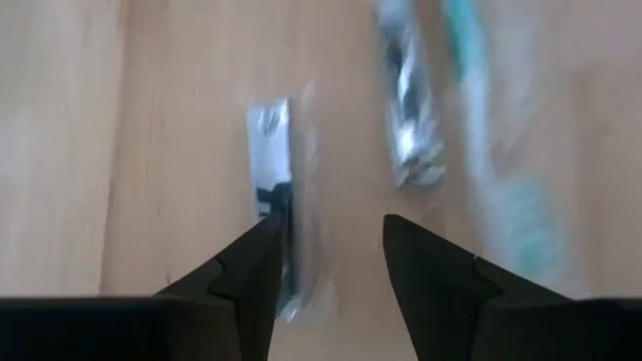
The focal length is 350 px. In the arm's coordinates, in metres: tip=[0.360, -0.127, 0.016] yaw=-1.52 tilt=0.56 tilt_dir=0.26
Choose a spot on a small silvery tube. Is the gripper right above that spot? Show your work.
Small silvery tube: at (413, 133)
Spot straight below the gripper: (339, 234)
Offset right in the picture ≈ 0.028 m
Offset up in the picture ≈ 0.035 m
Picture right, in the arm's axes = (cos(yaw), sin(yaw)) = (cos(-1.52), sin(-1.52)) = (0.051, -0.999)
Picture up, in the arm's axes = (-sin(yaw), cos(yaw)) = (0.999, 0.051)
Move = offset right × picture right + offset up × picture up = 0.028 × (0.051, -0.999) + 0.035 × (0.999, 0.051) = (0.036, -0.026) m
Target = tip + move = (0.360, -0.127) + (0.036, -0.026) = (0.396, -0.153) m
Distance to move = √(0.036² + (-0.026)²) = 0.044 m
Lined up (within 0.02 m)? 0.044 ≥ 0.02, so no
